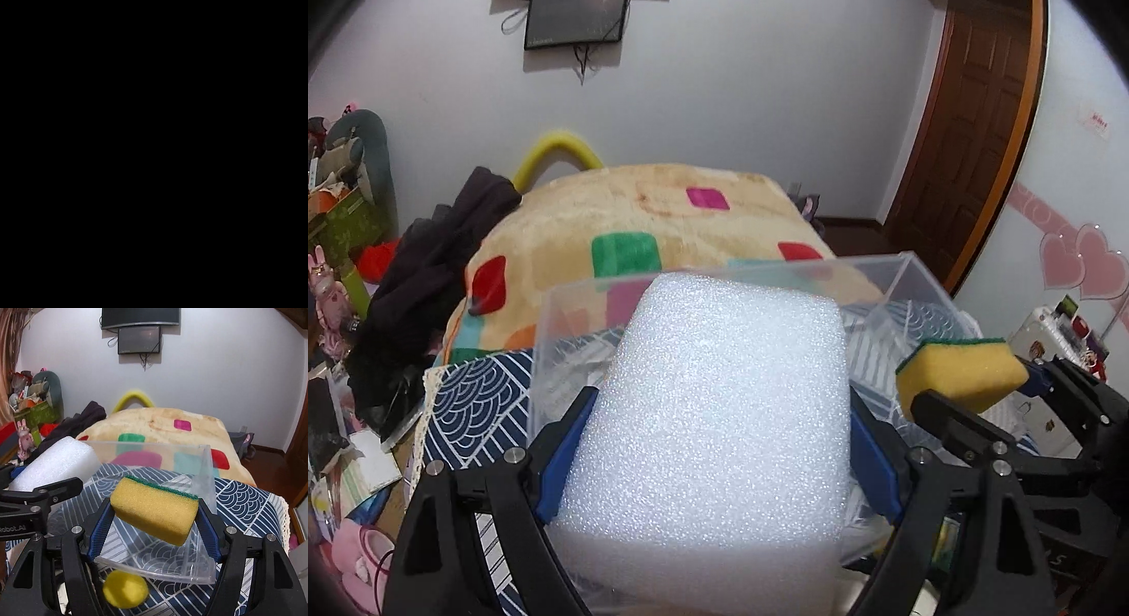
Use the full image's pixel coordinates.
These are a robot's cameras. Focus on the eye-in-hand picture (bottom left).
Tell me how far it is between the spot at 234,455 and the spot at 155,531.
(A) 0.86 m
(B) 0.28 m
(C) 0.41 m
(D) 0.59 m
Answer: (D)
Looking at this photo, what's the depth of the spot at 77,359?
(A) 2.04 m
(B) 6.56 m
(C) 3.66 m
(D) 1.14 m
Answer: (D)
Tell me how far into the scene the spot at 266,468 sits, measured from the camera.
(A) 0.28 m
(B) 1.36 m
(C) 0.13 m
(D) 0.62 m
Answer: (B)
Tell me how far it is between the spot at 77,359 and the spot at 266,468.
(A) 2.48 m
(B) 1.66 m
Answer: (A)
